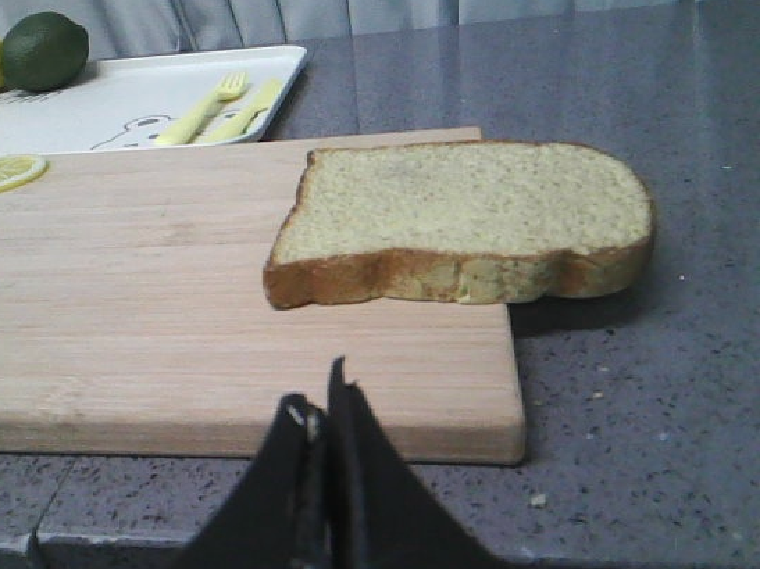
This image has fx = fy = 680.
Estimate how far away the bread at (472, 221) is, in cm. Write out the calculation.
Real size ≈ 14.0 cm
Endpoints: (281, 226), (653, 218)
Size in the image = √((653 - 281)² + (226 - 218)²) = 372 px
Depth = focal length · real size / size in the image = 680 · 14.0 / 372 = 25.6 cm
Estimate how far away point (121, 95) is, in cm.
61.1
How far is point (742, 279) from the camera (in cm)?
26.4
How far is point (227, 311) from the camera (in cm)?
25.7
